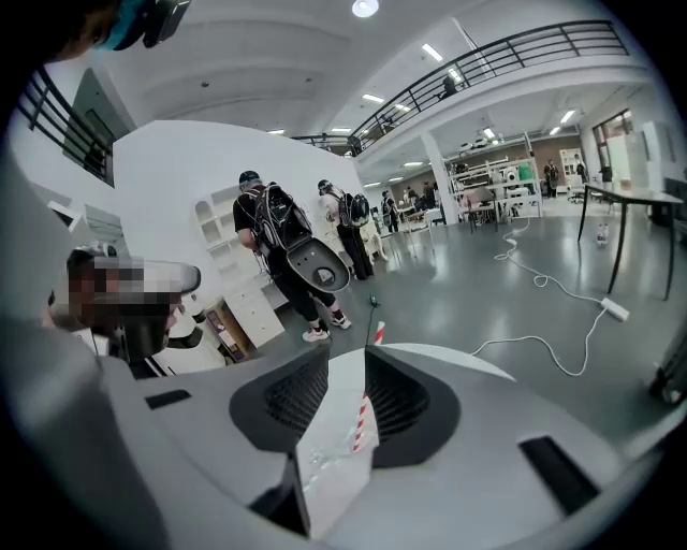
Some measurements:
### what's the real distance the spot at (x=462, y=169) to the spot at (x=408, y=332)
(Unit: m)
Around 4.08m.

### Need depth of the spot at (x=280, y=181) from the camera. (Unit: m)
Around 2.17m.

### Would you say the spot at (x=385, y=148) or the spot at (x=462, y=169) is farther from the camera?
The spot at (x=385, y=148).

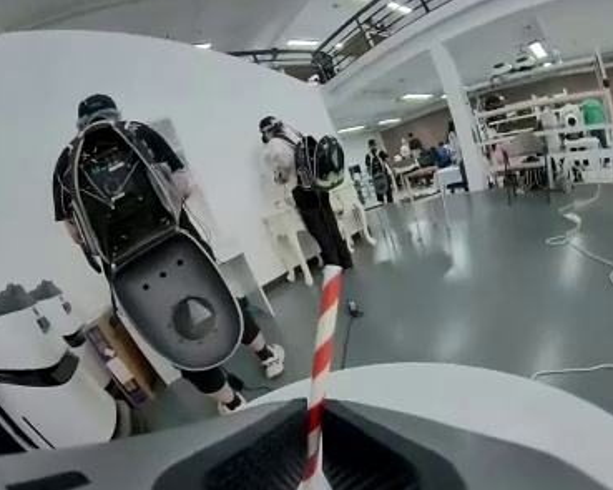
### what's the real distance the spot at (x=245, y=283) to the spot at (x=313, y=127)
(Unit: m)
Around 2.04m.

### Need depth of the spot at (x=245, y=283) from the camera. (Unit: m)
Around 2.24m.

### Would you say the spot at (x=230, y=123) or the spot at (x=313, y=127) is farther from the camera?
The spot at (x=313, y=127).

